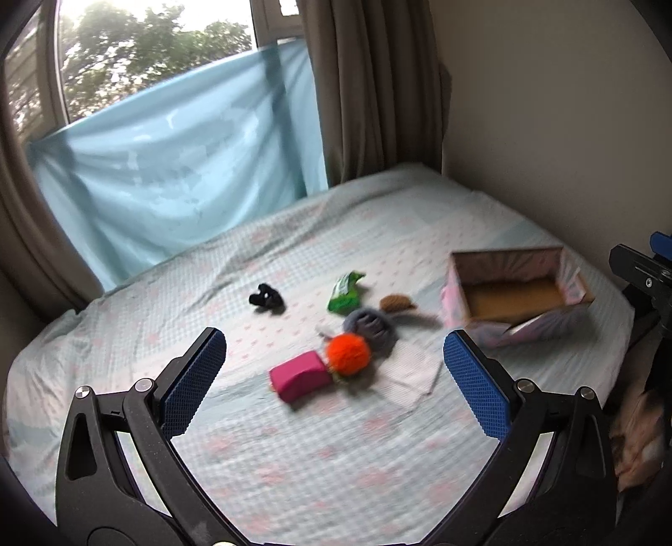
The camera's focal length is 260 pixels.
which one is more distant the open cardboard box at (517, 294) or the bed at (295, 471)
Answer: The open cardboard box is the more distant one.
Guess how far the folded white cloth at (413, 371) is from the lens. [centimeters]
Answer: Somewhere near 41.6 centimeters.
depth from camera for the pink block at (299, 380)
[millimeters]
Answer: Close to 405 millimeters.
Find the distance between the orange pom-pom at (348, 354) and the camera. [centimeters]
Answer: Depth: 42.3 centimeters.
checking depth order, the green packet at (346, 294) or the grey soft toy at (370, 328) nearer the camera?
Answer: The grey soft toy is the nearer one.
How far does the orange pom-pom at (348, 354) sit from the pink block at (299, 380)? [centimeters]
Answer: My estimate is 9.7 centimeters.
